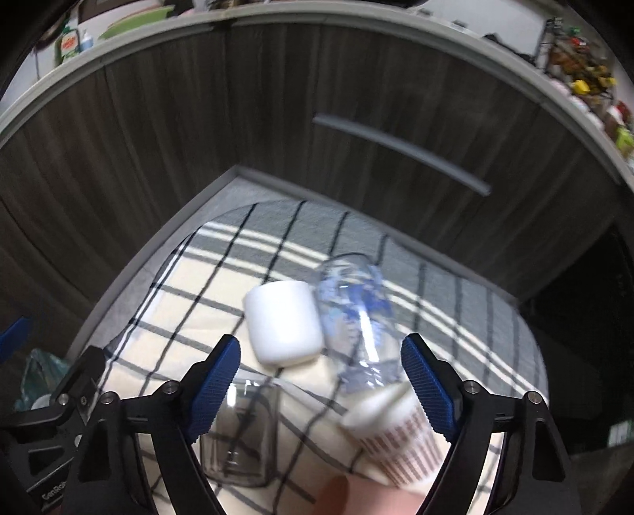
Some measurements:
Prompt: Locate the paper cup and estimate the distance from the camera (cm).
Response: (400, 444), 14.7 cm

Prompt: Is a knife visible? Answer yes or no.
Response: No.

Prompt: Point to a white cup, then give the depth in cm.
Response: (282, 327), 19.0 cm

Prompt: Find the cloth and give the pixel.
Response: (190, 293)

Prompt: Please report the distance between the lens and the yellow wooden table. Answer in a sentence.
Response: I can't see the yellow wooden table here.

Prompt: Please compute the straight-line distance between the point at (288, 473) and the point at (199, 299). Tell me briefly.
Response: Just about 21.0 cm.

